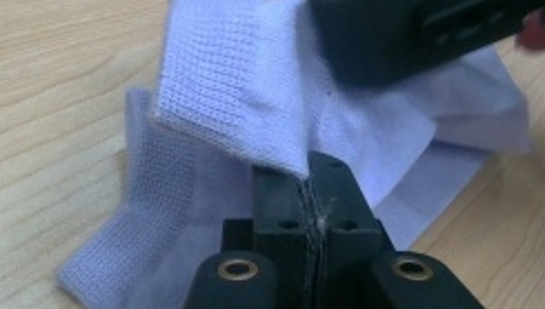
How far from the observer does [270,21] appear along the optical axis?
82 millimetres

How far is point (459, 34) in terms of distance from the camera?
0.10 m

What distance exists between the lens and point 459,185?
0.17 metres

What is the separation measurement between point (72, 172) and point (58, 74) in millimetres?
39

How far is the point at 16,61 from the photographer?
0.512 ft

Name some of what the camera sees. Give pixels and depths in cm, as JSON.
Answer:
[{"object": "sock", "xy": [225, 78], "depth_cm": 7.7}]

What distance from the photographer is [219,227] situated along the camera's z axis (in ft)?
0.40

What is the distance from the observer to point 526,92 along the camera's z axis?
9.00 inches

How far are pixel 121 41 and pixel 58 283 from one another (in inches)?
3.67

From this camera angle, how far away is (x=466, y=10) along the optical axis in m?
0.09

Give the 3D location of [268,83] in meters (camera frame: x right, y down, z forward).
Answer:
(-0.001, -0.012, 0.080)

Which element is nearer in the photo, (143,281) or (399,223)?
(143,281)

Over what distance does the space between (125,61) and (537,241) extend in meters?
0.16

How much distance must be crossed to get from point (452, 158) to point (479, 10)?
93mm

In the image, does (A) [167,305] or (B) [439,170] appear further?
(B) [439,170]

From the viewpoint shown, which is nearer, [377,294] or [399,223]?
[377,294]

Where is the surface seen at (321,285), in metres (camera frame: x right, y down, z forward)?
(0.008, 0.021, 0.075)

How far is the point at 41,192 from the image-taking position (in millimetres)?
131
